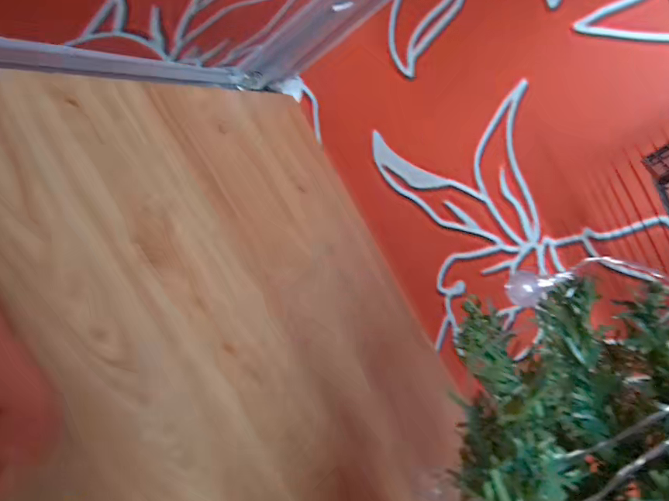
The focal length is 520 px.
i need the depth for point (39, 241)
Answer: 27.2 centimeters
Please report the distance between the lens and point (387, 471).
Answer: 39.2 centimeters
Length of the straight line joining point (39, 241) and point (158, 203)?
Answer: 8.4 centimeters
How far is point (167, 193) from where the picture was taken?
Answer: 35.8 centimeters
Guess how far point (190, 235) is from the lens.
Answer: 35.4 centimeters
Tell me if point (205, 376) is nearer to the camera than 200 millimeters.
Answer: No
